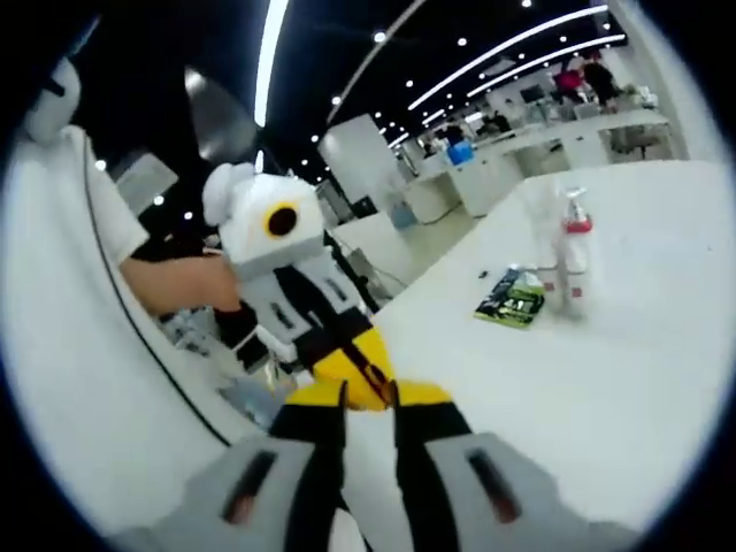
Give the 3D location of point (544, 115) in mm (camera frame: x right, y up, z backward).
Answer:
(3607, 3244, -3161)

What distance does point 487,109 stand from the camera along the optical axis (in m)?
3.952

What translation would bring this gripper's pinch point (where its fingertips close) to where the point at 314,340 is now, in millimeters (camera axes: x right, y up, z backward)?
(-46, 13, -16)

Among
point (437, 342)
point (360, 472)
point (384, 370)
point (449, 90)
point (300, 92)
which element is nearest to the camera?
point (384, 370)

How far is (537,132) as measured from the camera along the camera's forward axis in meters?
2.126

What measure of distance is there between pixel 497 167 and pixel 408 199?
1650mm

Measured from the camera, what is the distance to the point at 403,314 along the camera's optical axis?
1.712 feet

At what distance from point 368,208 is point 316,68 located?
292.1 cm

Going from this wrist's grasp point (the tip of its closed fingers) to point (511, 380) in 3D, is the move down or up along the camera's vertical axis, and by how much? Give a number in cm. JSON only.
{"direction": "down", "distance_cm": 7.7}

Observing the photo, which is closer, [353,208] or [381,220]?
[381,220]

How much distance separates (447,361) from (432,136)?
5185mm

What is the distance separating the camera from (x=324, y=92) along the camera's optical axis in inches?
116.64

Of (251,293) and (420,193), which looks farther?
(420,193)

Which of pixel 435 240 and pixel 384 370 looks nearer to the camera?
pixel 384 370

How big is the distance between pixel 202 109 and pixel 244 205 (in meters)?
0.679

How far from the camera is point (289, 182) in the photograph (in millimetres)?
144

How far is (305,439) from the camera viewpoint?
60 mm

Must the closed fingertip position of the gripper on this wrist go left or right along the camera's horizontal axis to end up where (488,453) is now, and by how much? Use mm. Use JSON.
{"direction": "right", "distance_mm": 21}

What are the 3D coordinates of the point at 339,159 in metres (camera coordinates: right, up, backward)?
(-0.593, 2.250, -4.391)

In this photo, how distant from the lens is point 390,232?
7.133 feet

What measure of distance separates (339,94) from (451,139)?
7.572 ft

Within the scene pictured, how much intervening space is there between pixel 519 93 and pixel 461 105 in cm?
143.2

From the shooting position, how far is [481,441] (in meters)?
0.054

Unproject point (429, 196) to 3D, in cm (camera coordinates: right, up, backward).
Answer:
(94.2, 120.7, -358.8)

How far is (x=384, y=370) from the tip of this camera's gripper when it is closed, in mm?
13

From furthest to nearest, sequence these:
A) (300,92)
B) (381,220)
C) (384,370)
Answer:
(300,92)
(381,220)
(384,370)

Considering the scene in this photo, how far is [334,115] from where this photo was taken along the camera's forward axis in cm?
383.5
